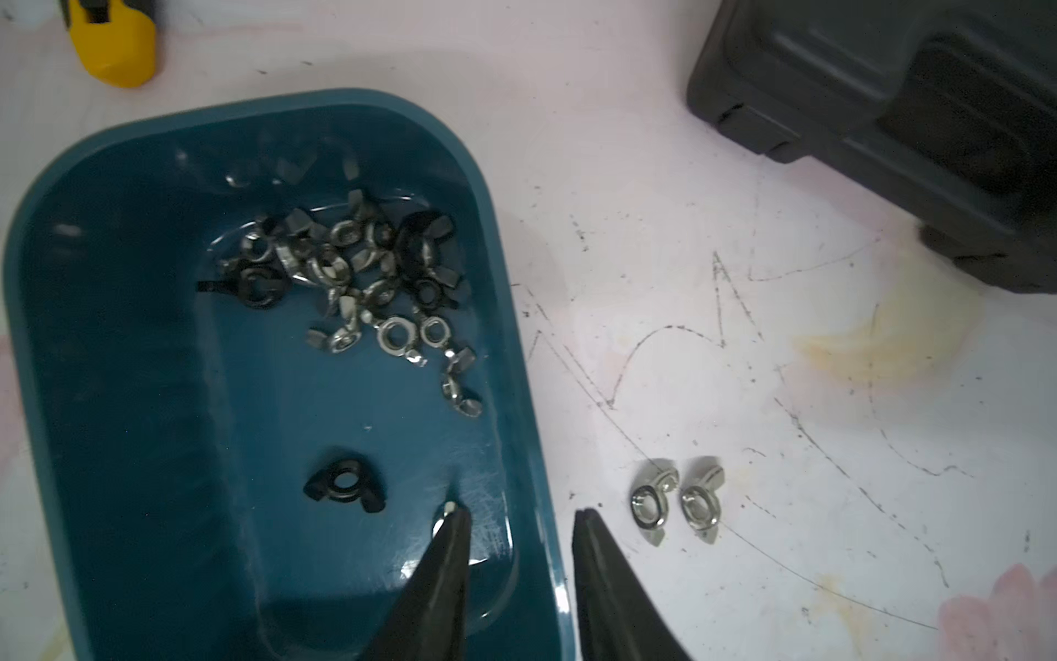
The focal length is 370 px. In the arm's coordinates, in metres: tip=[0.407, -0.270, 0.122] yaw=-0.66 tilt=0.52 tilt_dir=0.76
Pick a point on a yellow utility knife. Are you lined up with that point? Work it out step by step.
Yellow utility knife: at (112, 28)
Going straight down, the gripper lands at: (506, 436)
Offset right in the picture ≈ -0.179 m
Offset up in the picture ≈ 0.180 m
Picture right, in the arm's axes = (cos(yaw), sin(yaw)) = (cos(-0.66), sin(-0.66)) = (0.790, -0.613)
Picture up, in the arm's axes = (-sin(yaw), cos(yaw)) = (0.613, 0.790)
Move = offset right · picture right + offset up · picture up = -0.179 · (0.790, -0.613) + 0.180 · (0.613, 0.790) = (-0.031, 0.252) m
Target = tip + move = (0.407, -0.270) + (-0.031, 0.252) = (0.376, -0.018) m
Distance to move = √((-0.031)² + 0.252²) = 0.254 m
Lined up (within 0.02 m)? 0.254 ≥ 0.02, so no
